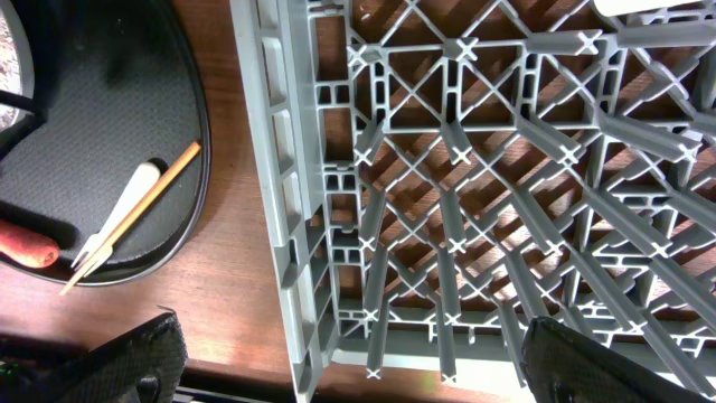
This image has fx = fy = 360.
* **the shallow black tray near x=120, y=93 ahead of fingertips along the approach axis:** 242mm
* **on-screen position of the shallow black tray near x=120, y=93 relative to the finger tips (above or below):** Above
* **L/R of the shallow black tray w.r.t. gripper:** Left
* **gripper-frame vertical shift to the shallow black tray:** Up: 27mm
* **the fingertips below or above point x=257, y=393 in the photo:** Above
